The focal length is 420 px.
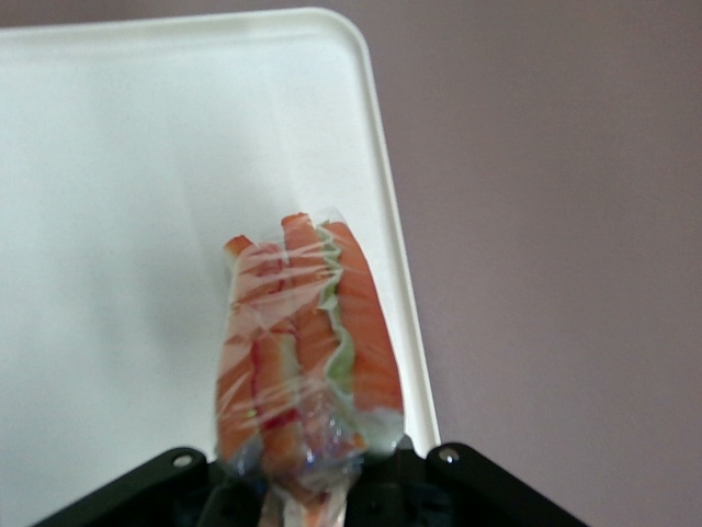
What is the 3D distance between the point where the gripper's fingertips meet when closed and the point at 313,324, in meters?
0.054

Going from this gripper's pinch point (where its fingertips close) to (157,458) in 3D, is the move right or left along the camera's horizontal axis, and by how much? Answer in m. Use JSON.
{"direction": "left", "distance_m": 0.039}

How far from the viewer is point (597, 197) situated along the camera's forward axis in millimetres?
299

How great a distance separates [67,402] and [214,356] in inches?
3.32

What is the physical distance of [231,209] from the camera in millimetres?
258

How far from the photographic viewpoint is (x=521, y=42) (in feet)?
0.992

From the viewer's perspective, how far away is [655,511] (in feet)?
0.928

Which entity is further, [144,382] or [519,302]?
[519,302]

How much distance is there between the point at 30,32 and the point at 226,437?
0.910 feet

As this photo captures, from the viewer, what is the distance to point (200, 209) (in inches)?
10.06

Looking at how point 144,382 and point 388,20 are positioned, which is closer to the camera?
point 144,382

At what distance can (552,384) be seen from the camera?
0.925 feet

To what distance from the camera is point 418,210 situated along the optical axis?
28.0 cm

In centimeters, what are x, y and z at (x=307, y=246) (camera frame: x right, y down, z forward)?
(-1.7, -0.6, 15.0)

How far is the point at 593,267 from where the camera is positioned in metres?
0.294

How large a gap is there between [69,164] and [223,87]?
10.1cm

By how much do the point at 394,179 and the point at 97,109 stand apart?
186 millimetres

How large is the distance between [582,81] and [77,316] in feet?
1.219

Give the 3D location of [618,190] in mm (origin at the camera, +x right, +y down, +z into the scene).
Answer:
(189, -53, 302)

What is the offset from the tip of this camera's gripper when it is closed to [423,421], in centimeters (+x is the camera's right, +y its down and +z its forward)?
(5.3, 4.6, 11.1)

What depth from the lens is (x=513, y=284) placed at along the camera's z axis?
28.5cm

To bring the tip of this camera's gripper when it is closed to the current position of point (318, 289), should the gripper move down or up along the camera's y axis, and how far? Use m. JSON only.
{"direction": "up", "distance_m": 0.046}

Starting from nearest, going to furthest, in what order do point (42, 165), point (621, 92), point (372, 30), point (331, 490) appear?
1. point (331, 490)
2. point (42, 165)
3. point (372, 30)
4. point (621, 92)

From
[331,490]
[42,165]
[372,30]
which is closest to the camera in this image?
[331,490]

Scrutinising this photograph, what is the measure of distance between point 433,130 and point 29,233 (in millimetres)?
256

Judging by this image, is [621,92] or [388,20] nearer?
[388,20]

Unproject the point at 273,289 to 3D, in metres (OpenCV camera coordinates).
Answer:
(-0.025, 0.008, 0.130)
